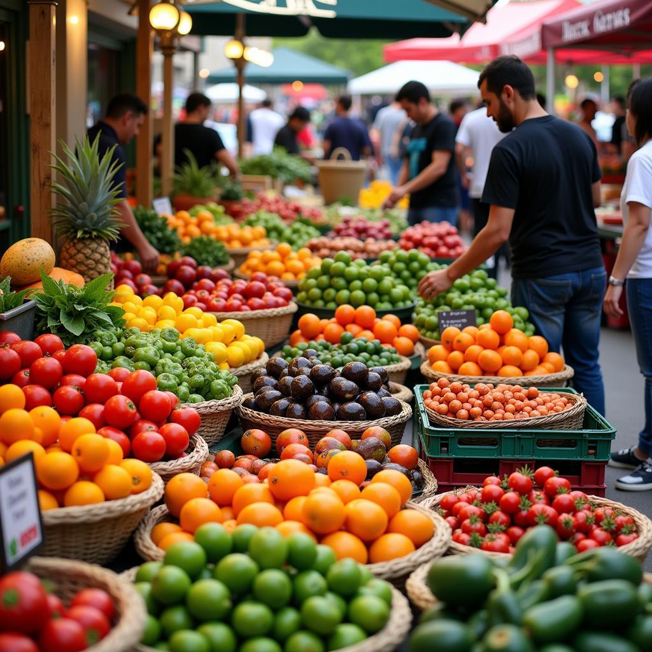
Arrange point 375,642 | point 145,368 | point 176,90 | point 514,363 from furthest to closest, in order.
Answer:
point 176,90 > point 514,363 > point 145,368 > point 375,642

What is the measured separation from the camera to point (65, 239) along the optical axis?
15.5 feet

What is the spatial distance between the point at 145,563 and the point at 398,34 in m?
9.59

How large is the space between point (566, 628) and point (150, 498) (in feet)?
4.17

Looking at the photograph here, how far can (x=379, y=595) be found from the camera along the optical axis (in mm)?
2182

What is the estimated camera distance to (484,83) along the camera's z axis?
467cm

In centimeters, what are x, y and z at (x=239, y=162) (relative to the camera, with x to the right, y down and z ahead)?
(-127, -240, 1255)

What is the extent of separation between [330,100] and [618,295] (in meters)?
48.4

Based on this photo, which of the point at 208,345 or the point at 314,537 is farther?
the point at 208,345

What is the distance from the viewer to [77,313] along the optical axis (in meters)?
3.63

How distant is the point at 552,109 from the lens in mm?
12250

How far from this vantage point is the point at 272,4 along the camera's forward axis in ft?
27.5

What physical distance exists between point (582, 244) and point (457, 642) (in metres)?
3.35

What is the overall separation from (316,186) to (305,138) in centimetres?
171

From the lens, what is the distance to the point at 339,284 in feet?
18.2

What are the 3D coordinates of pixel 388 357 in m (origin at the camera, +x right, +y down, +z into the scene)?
(0.33, 0.17, 4.55)

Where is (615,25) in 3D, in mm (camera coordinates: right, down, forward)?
(3053, -3168, 9055)

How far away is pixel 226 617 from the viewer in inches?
80.4

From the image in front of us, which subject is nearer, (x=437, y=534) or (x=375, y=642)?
(x=375, y=642)

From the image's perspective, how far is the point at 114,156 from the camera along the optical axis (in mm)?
6027

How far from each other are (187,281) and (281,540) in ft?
11.9

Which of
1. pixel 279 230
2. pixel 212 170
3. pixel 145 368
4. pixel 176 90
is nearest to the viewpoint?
pixel 145 368
